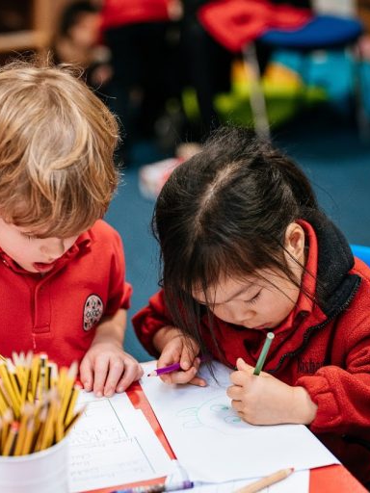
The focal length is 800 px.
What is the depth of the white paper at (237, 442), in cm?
95.1
